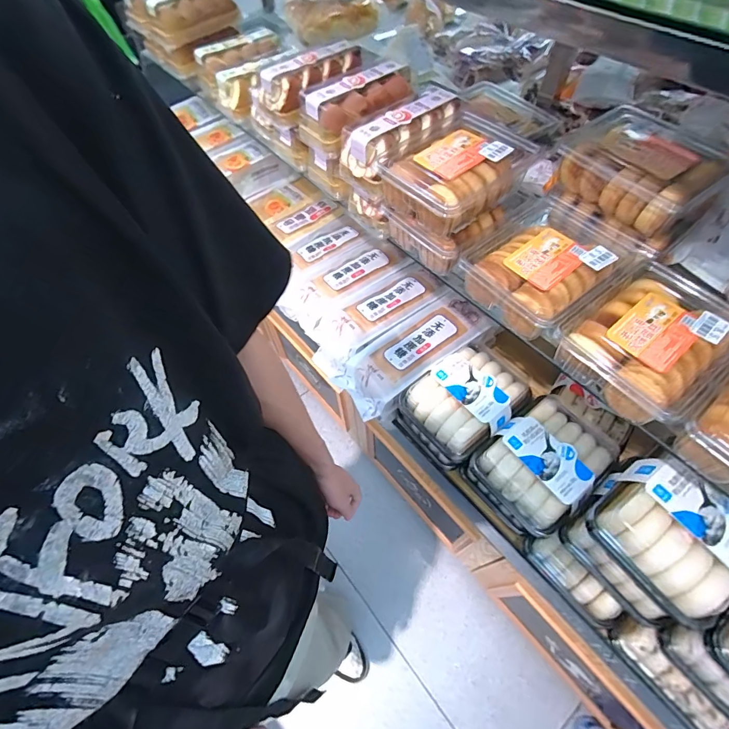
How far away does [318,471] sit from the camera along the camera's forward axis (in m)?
0.52

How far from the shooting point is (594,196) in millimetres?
537

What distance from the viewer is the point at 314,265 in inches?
34.32

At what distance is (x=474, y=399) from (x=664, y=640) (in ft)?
1.30

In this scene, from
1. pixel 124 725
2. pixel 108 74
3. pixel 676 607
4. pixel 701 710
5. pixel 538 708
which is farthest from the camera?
pixel 538 708

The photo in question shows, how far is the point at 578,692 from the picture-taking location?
882mm

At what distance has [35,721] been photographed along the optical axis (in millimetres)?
199

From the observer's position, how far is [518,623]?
0.96 meters

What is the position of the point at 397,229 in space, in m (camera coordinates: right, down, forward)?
(0.050, -0.204, 0.594)

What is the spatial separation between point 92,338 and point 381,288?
2.235ft

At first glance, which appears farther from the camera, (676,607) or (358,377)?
(358,377)

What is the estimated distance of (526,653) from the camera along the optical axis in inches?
39.72

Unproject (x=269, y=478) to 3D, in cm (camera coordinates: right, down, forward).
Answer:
(-9.7, 11.6, 39.8)

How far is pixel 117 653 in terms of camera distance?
0.806ft

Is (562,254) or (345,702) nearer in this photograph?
(562,254)

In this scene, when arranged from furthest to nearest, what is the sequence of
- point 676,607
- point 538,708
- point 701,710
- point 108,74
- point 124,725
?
point 538,708 → point 701,710 → point 676,607 → point 124,725 → point 108,74

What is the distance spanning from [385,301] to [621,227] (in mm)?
416

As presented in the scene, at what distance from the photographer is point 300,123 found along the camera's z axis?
656 millimetres

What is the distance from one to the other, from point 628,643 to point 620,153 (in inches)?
26.47

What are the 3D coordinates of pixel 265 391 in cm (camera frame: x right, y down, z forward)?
(-10.2, 2.8, 40.6)

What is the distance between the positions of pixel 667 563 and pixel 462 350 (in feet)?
1.36

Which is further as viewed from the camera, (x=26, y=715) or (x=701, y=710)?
(x=701, y=710)

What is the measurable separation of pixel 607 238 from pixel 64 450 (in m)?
0.61
